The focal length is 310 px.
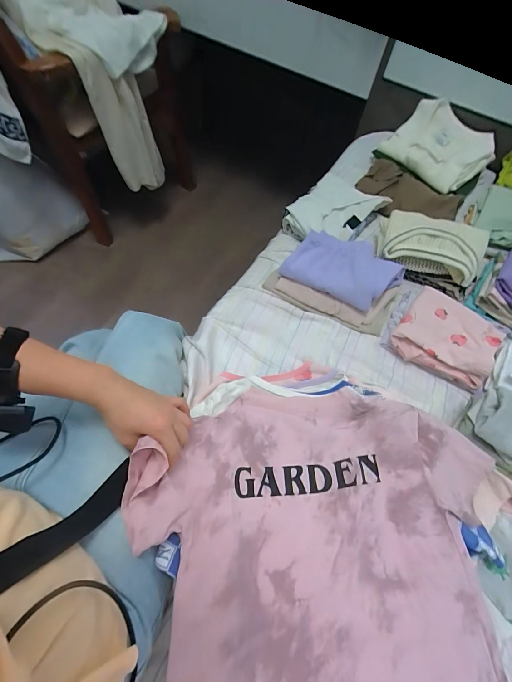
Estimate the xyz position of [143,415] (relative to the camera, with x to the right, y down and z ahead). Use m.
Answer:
(-0.130, 0.086, 0.356)

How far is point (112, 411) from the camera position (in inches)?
13.61

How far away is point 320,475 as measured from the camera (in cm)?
46.2

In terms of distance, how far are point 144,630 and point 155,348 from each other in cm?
34.4

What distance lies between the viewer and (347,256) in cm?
62.0

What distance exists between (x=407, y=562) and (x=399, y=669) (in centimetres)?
10.8

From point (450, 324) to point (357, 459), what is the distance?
327mm

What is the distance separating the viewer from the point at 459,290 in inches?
25.45

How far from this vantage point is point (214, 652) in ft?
1.084

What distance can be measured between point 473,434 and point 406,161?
698mm

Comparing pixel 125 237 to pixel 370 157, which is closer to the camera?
pixel 370 157

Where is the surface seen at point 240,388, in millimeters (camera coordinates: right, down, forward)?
(-27, 80, 519)

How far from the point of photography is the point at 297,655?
35.4cm

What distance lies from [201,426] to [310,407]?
0.182 metres

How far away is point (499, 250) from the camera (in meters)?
0.680

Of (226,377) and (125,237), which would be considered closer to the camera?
(226,377)

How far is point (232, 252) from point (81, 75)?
0.954 m

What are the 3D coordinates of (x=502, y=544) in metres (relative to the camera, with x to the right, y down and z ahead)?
(0.365, 0.302, 0.453)

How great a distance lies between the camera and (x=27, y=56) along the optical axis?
781 mm

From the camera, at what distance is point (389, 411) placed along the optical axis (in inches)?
19.67

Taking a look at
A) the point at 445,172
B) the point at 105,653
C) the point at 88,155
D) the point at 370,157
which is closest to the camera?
the point at 105,653

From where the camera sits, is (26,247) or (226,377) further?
(26,247)

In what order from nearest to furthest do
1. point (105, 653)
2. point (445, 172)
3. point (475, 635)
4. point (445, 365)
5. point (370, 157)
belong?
point (105, 653), point (475, 635), point (445, 365), point (445, 172), point (370, 157)
